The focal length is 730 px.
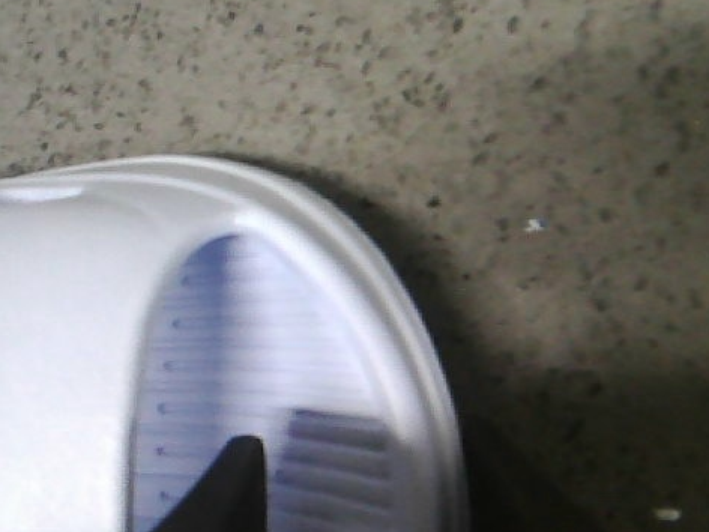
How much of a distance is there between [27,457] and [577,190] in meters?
0.100

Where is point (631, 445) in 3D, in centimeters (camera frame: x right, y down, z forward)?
(4.6, 3.0, 12.1)

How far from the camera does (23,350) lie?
118 millimetres

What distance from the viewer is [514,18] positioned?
137 mm

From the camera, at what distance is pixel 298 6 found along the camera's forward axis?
0.157 meters

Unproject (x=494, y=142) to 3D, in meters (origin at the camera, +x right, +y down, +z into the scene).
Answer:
(0.026, -0.023, 0.136)

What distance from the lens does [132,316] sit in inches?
4.62

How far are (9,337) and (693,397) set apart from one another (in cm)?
11.0

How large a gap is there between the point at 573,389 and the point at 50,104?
0.456ft

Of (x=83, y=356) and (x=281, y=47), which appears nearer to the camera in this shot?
(x=83, y=356)

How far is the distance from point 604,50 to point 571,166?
21 millimetres

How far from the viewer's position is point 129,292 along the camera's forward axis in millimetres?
119

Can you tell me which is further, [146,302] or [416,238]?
[416,238]

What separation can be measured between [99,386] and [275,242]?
3.6 cm

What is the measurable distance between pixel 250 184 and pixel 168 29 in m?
0.058

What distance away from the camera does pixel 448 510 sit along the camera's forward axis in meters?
0.106

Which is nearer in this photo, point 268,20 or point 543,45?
point 543,45

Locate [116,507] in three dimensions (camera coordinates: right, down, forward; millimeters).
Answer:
(-35, 35, 107)

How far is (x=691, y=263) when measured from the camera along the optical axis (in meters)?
0.121

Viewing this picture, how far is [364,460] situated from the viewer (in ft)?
0.372

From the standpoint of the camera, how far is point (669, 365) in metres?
0.120
